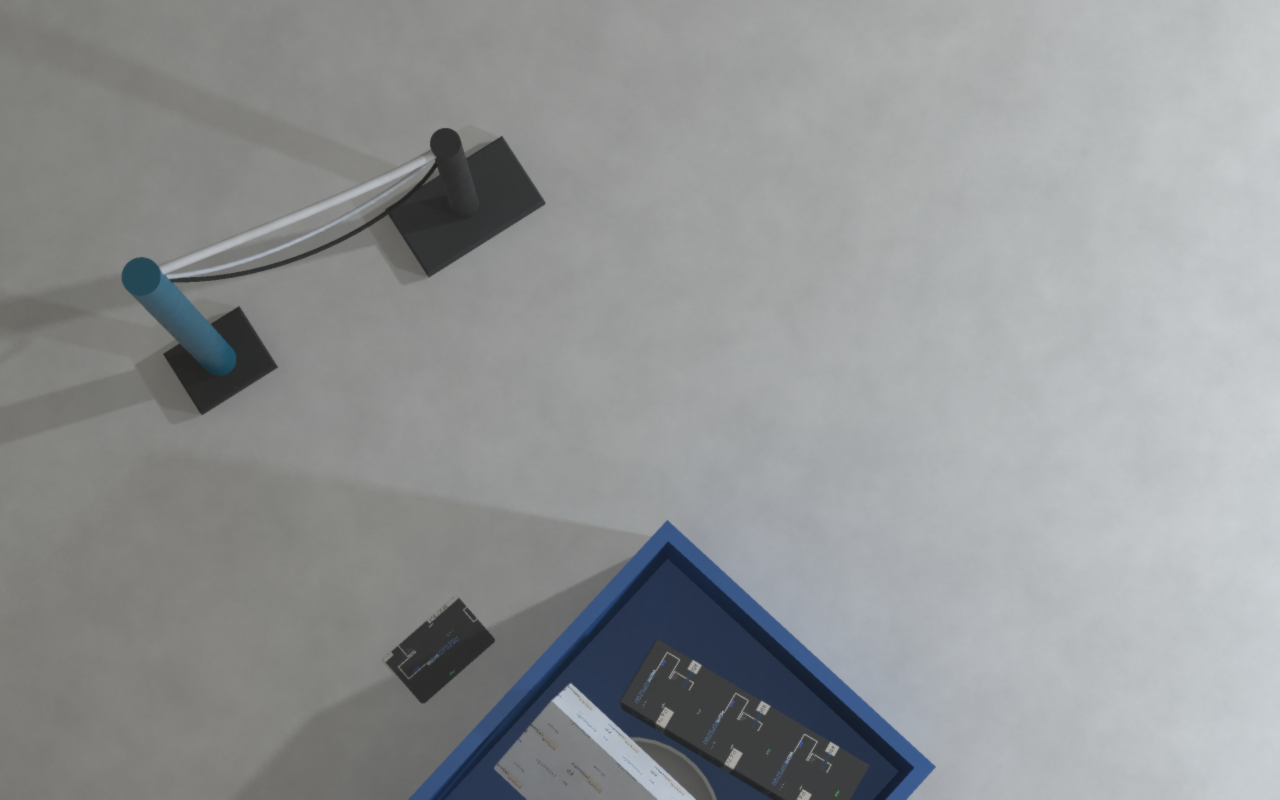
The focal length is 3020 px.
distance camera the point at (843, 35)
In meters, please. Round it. About 2.7 m from the camera.
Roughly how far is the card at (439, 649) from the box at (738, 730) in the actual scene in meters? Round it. approx 0.3 m
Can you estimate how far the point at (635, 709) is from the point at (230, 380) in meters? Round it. approx 0.5 m
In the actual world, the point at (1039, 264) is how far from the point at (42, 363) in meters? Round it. Looks like 0.9 m.
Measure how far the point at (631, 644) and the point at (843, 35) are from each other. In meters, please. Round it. Close to 0.6 m.
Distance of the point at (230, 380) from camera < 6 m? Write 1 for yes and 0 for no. 1
